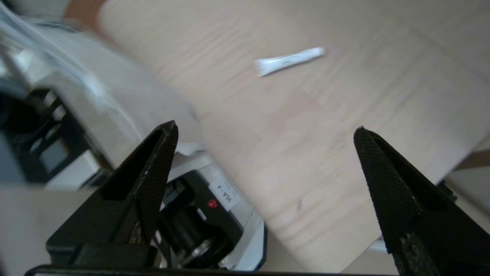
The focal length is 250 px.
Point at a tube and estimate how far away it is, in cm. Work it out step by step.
Position in the image: (289, 60)
Endpoints: (257, 68), (324, 54)
Apparent size = √((324 - 257)² + (68 - 54)²) = 68 px
Real size ≈ 7.8 cm
Distance from the camera = focal length · real size / apparent size = 250 · 7.8 / 68 = 28.7 cm
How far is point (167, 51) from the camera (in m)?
0.33
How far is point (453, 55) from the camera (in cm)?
24.7
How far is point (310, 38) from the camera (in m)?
0.29
